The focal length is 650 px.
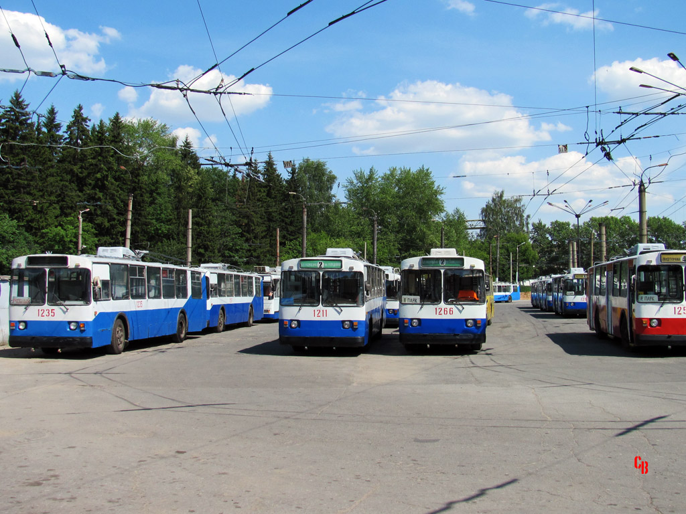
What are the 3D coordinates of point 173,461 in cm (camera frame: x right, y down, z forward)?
(-168, 203, 649)

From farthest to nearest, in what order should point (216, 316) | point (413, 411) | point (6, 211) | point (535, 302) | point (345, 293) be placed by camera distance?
point (535, 302)
point (6, 211)
point (216, 316)
point (345, 293)
point (413, 411)

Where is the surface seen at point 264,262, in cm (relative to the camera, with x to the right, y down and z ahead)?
(-893, 57, 7488)

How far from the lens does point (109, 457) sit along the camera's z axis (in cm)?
664

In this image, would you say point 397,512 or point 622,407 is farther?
point 622,407

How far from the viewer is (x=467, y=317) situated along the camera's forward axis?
1739 centimetres

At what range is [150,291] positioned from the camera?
20.2m

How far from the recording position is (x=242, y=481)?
228 inches

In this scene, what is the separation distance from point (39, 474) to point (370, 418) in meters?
4.23

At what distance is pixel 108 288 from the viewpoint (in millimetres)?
17344

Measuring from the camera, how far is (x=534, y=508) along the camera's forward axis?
16.7 feet

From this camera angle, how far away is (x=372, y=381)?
41.2ft

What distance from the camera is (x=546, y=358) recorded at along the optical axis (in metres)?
16.7

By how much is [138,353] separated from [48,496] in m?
13.7

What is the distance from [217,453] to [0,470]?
6.62 ft

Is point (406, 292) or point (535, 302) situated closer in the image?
point (406, 292)

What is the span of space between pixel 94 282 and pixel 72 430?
365 inches

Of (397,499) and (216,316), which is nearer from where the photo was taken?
(397,499)

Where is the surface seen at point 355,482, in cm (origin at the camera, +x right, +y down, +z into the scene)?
(11, 200, 579)

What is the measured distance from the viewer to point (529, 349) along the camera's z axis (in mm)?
19125

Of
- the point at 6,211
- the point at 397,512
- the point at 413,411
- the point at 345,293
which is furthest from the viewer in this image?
the point at 6,211

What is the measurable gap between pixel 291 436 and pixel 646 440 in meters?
4.07

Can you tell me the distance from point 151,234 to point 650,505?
67.4m
